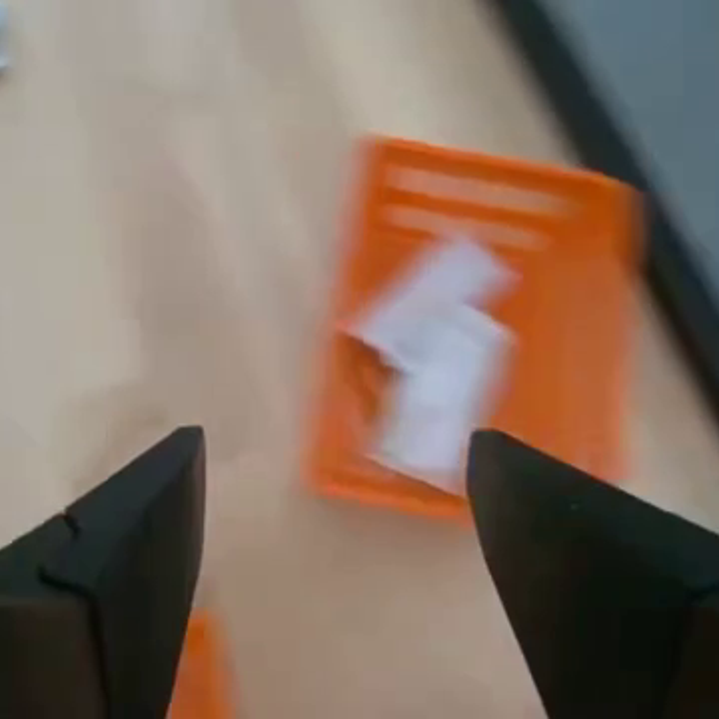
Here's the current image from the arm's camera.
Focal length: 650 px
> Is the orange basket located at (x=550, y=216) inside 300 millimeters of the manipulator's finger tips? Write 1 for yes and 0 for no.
1
